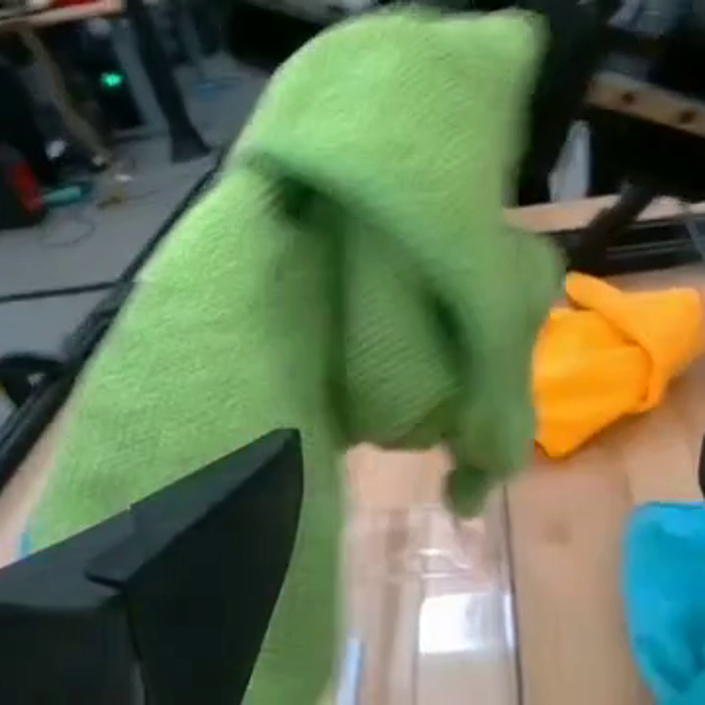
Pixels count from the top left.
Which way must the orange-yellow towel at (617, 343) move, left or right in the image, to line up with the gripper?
left
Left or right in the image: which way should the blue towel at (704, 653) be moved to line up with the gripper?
left
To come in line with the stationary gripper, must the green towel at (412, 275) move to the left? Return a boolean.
false
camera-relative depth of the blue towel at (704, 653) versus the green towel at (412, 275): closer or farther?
farther
